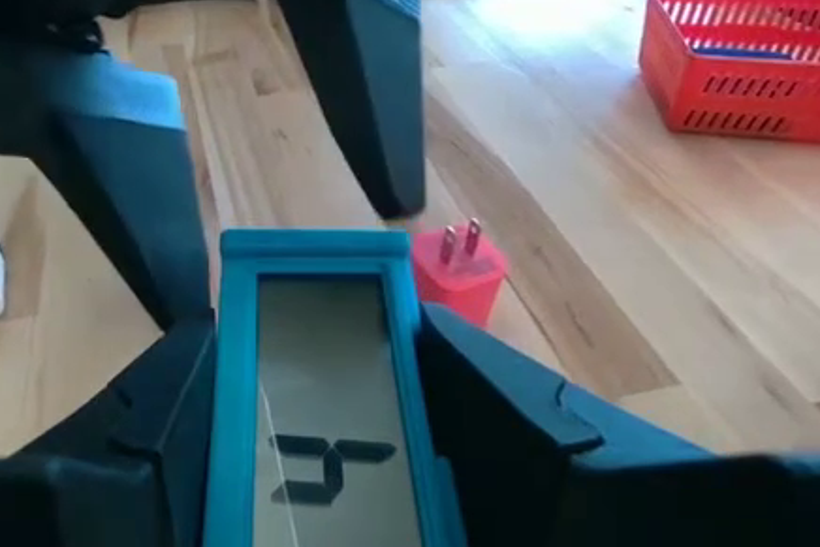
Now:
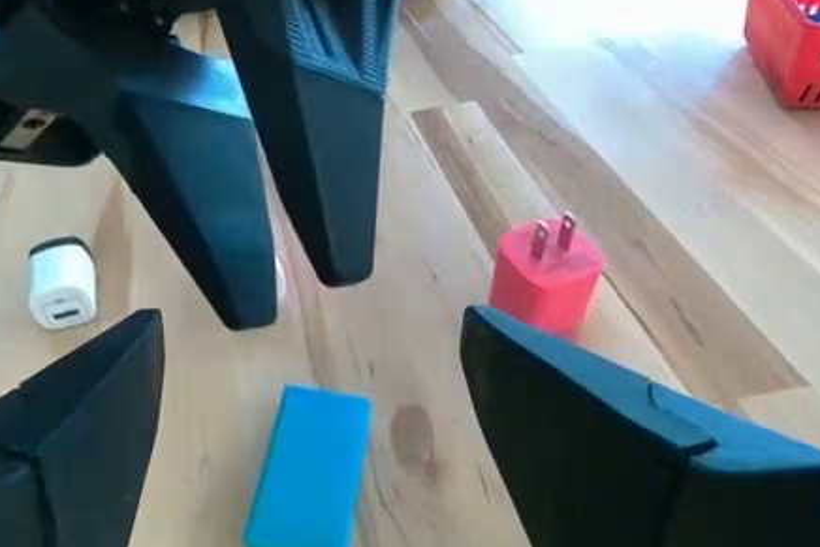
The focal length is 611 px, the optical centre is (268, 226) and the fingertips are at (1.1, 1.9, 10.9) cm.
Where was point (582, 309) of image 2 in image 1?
[486, 311]
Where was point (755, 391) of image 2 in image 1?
[634, 390]
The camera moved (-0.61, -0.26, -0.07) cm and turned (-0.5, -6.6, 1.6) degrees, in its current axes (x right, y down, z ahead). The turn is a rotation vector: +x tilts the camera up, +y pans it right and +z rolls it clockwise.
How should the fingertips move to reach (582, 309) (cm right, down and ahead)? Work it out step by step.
Same point in image 1: (486, 311)
Lens distortion: small, but there's too little parallax to triangulate reliably
Depth ≈ 25.4 cm
Right of the camera ≈ 13.2 cm
Down from the camera ≈ 3.5 cm
Offset = (right, down, depth) − fingertips = (13.2, 3.5, 25.4) − (1.1, 1.9, 10.9) = (12.1, 1.6, 14.5) cm
Between the fingers? no
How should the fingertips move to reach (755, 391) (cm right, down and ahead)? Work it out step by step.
Same point in image 1: (634, 390)
Lens distortion: small, but there's too little parallax to triangulate reliably
Depth ≈ 23.3 cm
Right of the camera ≈ 18.8 cm
Down from the camera ≈ 6.4 cm
Offset = (right, down, depth) − fingertips = (18.8, 6.4, 23.3) − (1.1, 1.9, 10.9) = (17.7, 4.5, 12.4) cm
Between the fingers? no
